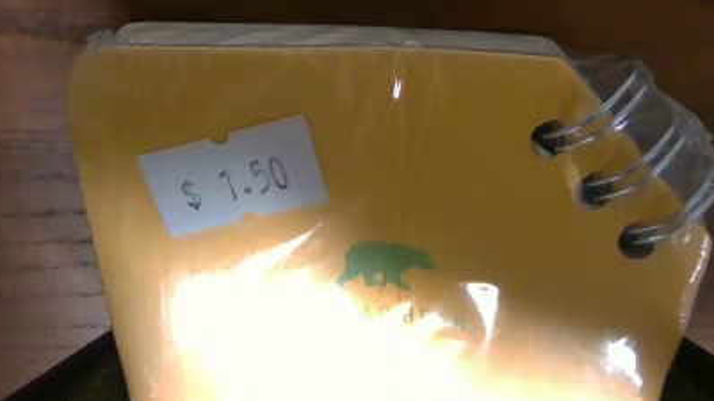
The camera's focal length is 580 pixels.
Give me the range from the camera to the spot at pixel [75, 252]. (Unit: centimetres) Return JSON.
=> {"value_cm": 9.7}
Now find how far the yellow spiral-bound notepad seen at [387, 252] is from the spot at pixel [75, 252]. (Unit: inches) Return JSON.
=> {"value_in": 2.2}
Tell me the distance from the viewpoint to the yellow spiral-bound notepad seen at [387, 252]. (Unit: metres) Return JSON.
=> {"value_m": 0.070}
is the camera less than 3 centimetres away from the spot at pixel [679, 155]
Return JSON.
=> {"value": false}
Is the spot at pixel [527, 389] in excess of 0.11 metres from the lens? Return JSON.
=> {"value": false}
